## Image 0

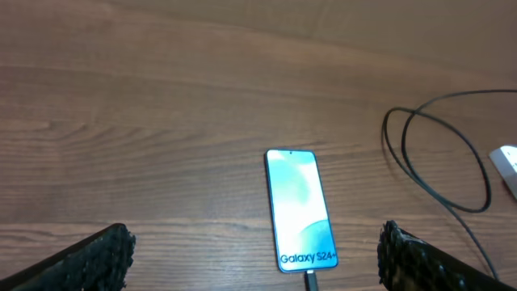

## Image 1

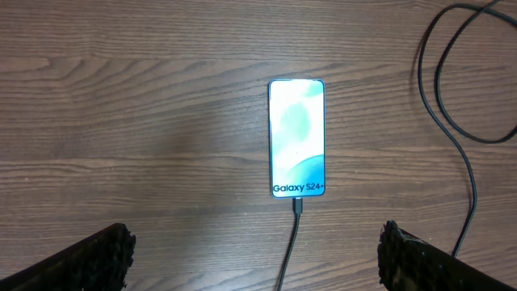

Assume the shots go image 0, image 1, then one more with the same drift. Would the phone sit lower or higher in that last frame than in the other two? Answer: higher
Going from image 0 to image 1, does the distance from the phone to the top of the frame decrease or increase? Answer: decrease
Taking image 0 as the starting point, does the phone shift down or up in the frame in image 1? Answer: up
